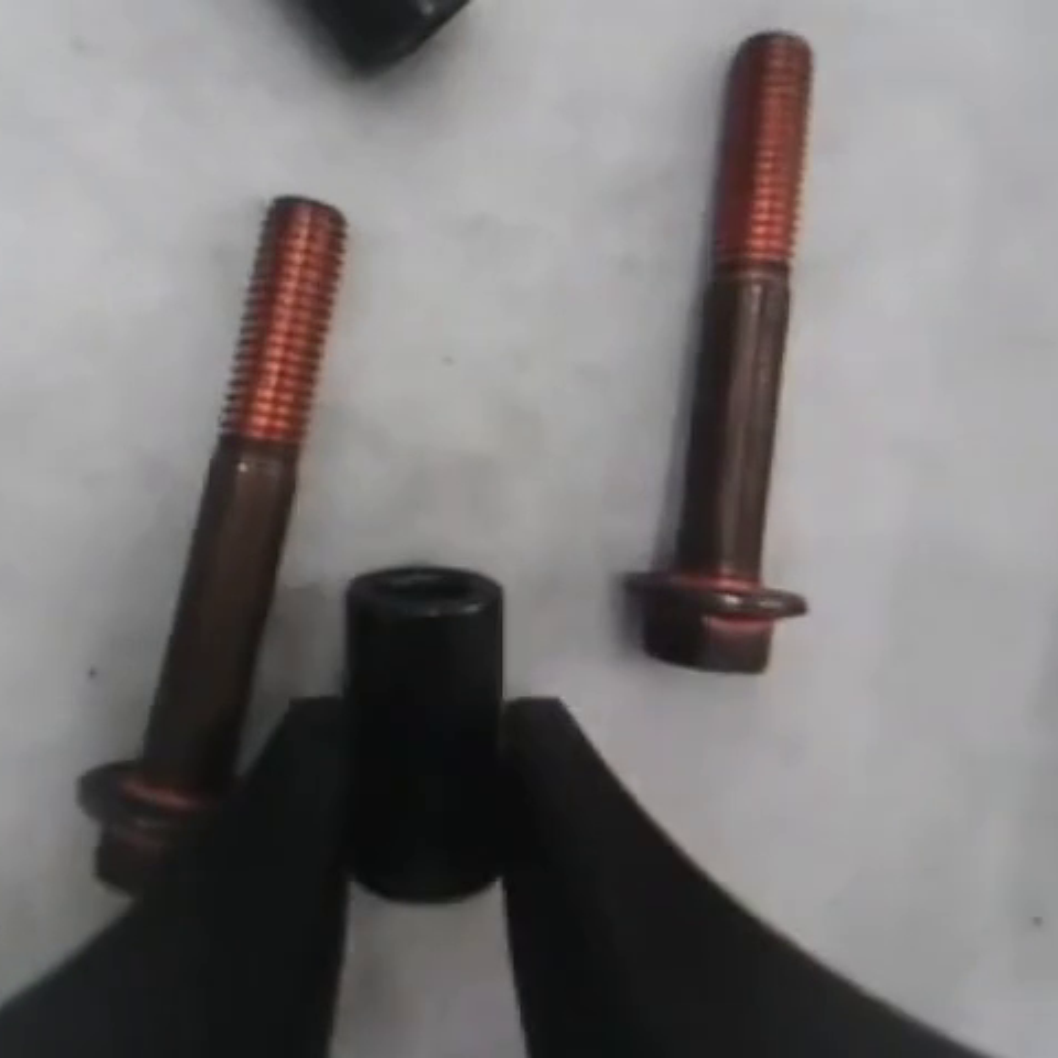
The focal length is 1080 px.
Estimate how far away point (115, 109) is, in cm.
11.7
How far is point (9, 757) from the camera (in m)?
0.121
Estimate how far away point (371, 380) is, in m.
0.126
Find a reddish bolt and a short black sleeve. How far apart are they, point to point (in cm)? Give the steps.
Reddish bolt: at (223, 554), depth ≈ 11.4 cm
Short black sleeve: at (426, 662), depth ≈ 10.4 cm
Offset in the image plane ≈ 2.4 cm
Depth offset = 11.4 - 10.4 = 1.0 cm
Distance = √(offset in the image plane² + depth offset²) = √(2.4² + 1.0²) = 2.6 cm
